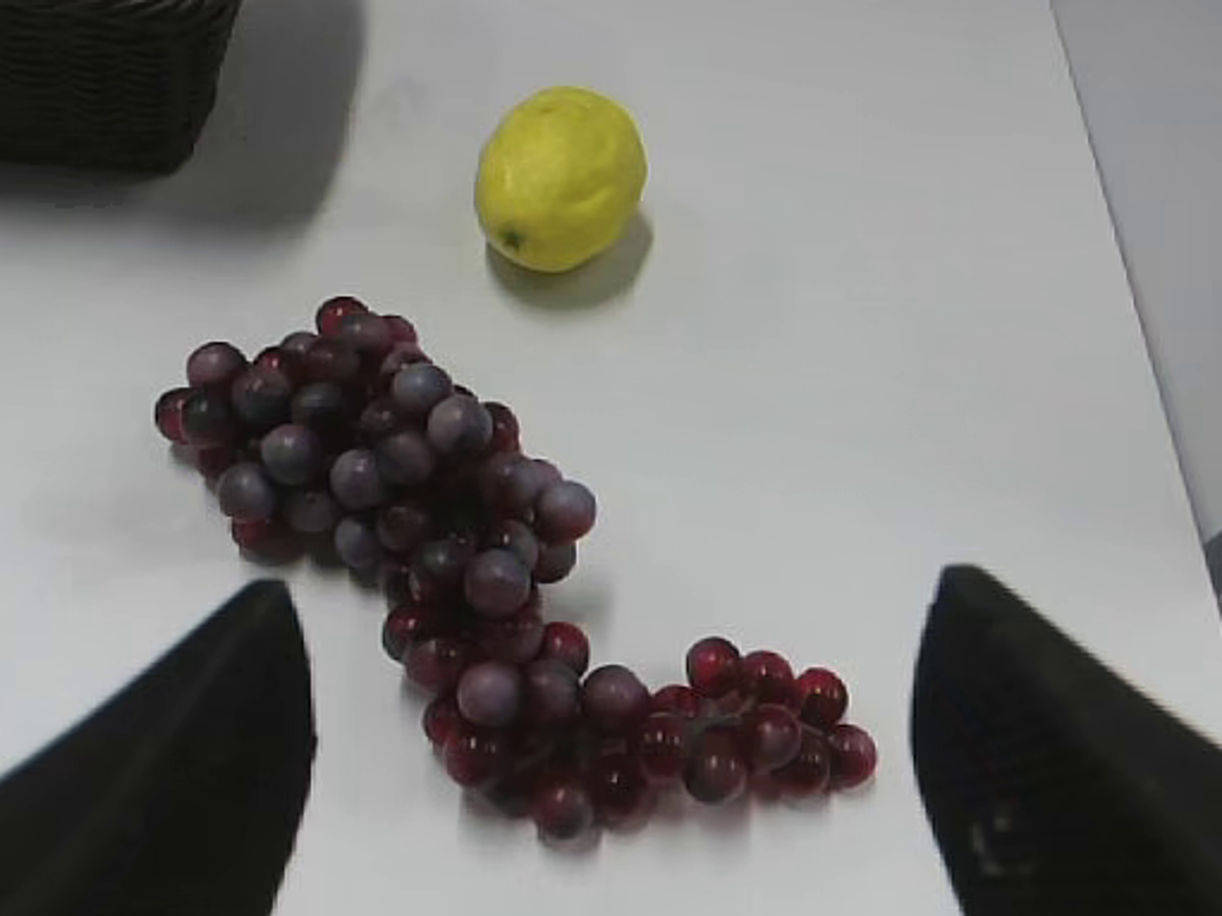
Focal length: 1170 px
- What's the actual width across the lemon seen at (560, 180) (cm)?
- About 5.8 cm.
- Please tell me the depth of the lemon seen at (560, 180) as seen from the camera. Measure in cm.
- About 40.0 cm.
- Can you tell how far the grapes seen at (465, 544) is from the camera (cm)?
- About 31.6 cm.
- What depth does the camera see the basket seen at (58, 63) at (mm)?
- About 380 mm.
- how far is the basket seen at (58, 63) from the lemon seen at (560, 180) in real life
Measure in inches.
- About 6.5 in.
